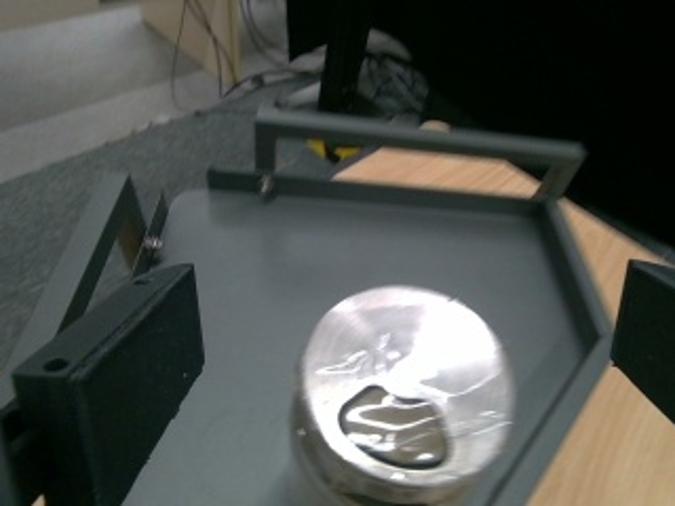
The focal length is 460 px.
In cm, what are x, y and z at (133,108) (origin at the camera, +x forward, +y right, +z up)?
(163.2, -70.9, 50.6)

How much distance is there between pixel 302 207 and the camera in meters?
0.366

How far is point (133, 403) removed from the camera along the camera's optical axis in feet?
0.242

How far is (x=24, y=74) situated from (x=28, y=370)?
180.1cm

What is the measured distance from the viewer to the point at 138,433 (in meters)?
0.075

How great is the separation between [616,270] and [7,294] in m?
1.242

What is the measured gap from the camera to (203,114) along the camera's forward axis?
167.0 cm

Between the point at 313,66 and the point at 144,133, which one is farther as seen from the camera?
the point at 313,66

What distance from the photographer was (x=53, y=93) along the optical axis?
1.565 meters

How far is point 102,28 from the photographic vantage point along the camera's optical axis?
1.574 meters

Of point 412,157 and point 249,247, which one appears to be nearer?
point 249,247

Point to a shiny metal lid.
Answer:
[401,388]

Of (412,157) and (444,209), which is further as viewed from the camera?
(412,157)

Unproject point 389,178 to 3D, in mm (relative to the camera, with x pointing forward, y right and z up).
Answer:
(576, 66, 94)

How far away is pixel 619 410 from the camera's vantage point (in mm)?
397

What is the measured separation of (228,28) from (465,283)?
1.626 meters

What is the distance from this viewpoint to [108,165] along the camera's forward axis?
1.435 m

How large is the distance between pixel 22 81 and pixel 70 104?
147mm
